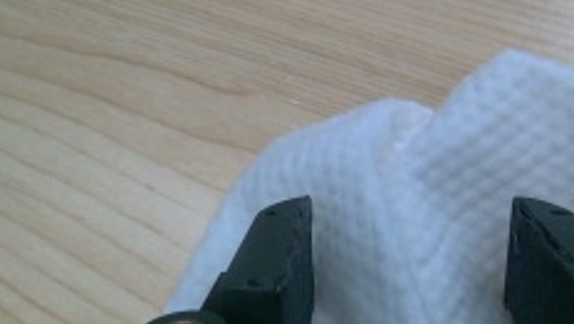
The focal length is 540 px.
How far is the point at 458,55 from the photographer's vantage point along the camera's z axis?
14.4 cm

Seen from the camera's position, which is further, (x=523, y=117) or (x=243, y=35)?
(x=243, y=35)

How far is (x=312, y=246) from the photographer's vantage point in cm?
10.2

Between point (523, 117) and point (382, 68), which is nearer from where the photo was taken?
point (523, 117)

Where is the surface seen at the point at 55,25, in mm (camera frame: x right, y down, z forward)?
(-67, -39, 173)

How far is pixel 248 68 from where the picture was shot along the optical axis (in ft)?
0.501

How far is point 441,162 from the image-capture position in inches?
4.24

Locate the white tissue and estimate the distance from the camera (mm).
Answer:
(488, 196), 101 mm

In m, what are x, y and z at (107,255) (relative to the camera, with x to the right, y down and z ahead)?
(-0.040, 0.022, 0.128)

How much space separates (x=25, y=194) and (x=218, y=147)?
4.8 centimetres

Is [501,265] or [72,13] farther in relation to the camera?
[72,13]

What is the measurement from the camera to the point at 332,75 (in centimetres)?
14.7

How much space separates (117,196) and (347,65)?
68mm

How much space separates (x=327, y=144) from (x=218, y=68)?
55 millimetres

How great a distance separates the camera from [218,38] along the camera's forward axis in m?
0.161

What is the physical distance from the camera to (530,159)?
0.102 m

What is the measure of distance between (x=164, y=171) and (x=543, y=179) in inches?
3.47

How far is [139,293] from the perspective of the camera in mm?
121
